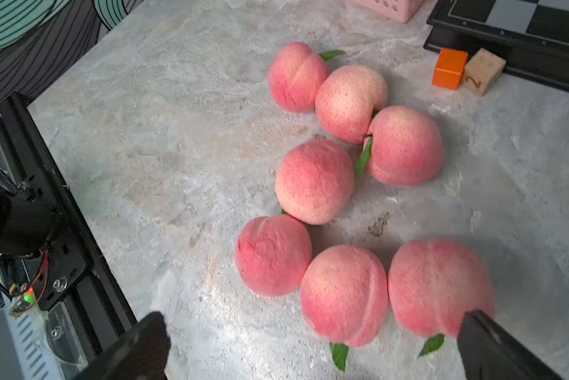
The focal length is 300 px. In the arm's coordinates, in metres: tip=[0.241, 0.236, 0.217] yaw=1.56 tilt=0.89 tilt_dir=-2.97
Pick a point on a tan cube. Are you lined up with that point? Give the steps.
Tan cube: at (484, 66)
Where the gripper would land if lowered straight down: (354, 309)
Gap right in the image: about 0.147 m
Gap up in the image: about 0.221 m
Image right, in the arm's axes = (cos(yaw), sin(yaw)) = (cos(1.56), sin(1.56)) = (0.011, 1.000)
Image up, in the arm's axes = (-sin(yaw), cos(yaw)) = (-1.000, 0.011)
Move = gap right * image right + gap up * image up = 0.147 * (0.011, 1.000) + 0.221 * (-1.000, 0.011) = (-0.219, 0.149) m
Target = tip + move = (0.241, 0.236) + (-0.219, 0.149) = (0.022, 0.385) m
Distance to move = sqrt((-0.219)^2 + 0.149^2) = 0.265 m
Lined up (within 0.02 m)? 0.265 >= 0.02, so no
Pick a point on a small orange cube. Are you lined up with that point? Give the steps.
Small orange cube: at (452, 59)
Where the gripper would land if lowered straight down: (354, 309)
Gap right in the image: about 0.117 m
Gap up in the image: about 0.235 m
Image right, in the arm's axes = (cos(yaw), sin(yaw)) = (cos(1.56), sin(1.56)) = (0.011, 1.000)
Image up, in the arm's axes = (-sin(yaw), cos(yaw)) = (-1.000, 0.011)
Move = gap right * image right + gap up * image up = 0.117 * (0.011, 1.000) + 0.235 * (-1.000, 0.011) = (-0.234, 0.120) m
Target = tip + move = (0.241, 0.236) + (-0.234, 0.120) = (0.007, 0.356) m
Distance to move = sqrt((-0.234)^2 + 0.120^2) = 0.263 m
Lined up (within 0.02 m)? 0.263 >= 0.02, so no
